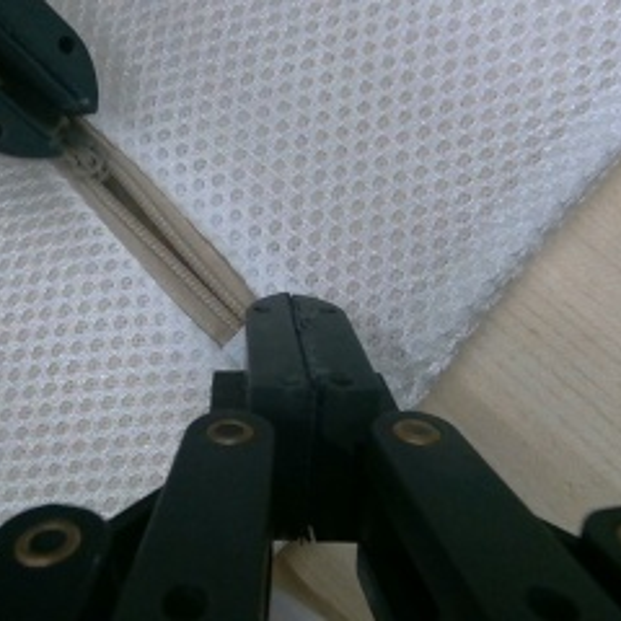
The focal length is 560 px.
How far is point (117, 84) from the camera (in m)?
0.128
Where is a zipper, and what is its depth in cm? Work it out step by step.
Location: (130, 203)
Edges: (129, 250), (175, 207)
Size in the image = √((175 − 129)² + (250 − 207)²) = 63 px
Real size ≈ 1.3 cm
Depth = focal length × real size ÷ size in the image = 560 × 1.3 ÷ 63 = 11.6 cm
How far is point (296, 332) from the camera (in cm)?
8.4
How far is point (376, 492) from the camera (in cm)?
6.6
